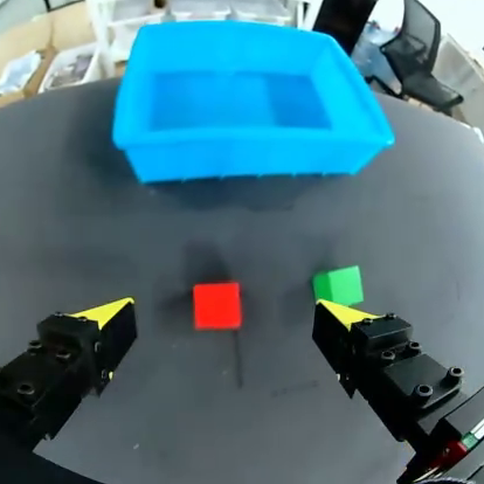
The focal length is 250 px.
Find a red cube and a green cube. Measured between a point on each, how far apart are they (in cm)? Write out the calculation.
Red cube: at (216, 305), depth ≈ 15.7 cm
Green cube: at (339, 285), depth ≈ 17.0 cm
Offset in the image plane ≈ 9.4 cm
Depth offset = 17.0 - 15.7 = 1.3 cm
Total distance = sqrt(offset in the image plane^2 + depth offset^2) = sqrt(9.4^2 + 1.3^2) = 9.5 cm
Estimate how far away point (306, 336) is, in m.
0.181
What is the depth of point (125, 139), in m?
0.149
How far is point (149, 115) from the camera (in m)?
0.233
